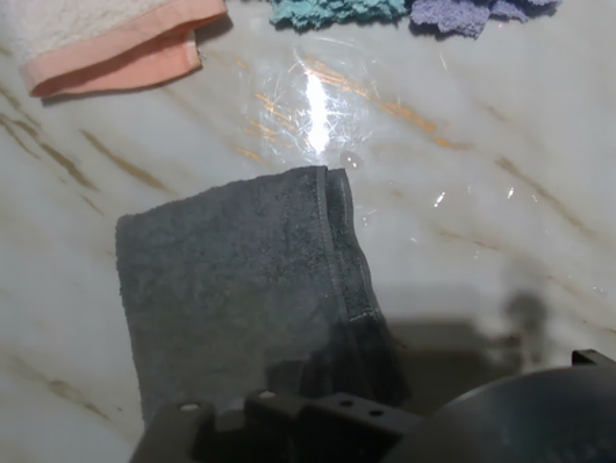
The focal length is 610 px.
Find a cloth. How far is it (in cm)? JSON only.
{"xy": [253, 313], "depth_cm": 39.2}
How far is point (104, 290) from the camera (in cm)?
43.2
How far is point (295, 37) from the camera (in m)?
0.43
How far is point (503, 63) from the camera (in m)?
0.43
